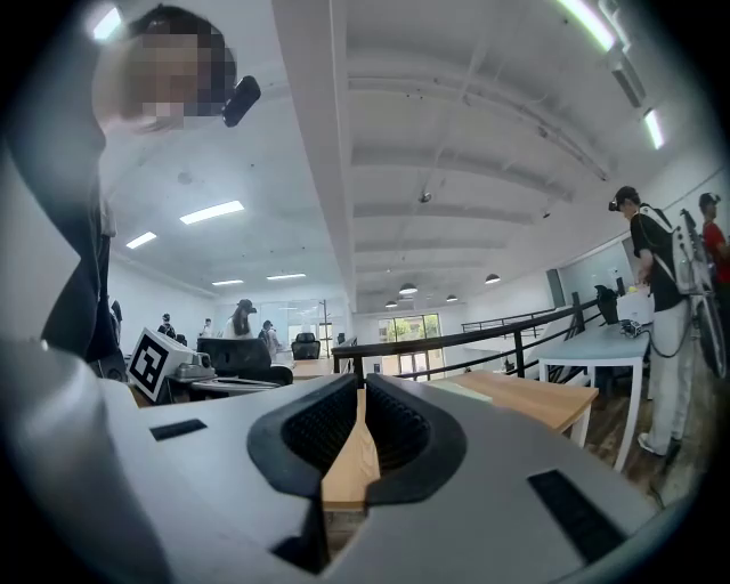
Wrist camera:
quick check: the spot at (324, 259) or the spot at (372, 322) closer to cam?
Answer: The spot at (324, 259).
Camera-to-spot at (251, 202) range (feet)? No need to be exact.
Answer: 10 ft.
Which is at a greater distance from the camera, the spot at (297, 221) or the spot at (340, 303)?
Answer: The spot at (340, 303).
How far is the spot at (297, 221) from the spot at (372, 322) (feet)? No need to be exact.
Answer: 20 ft.
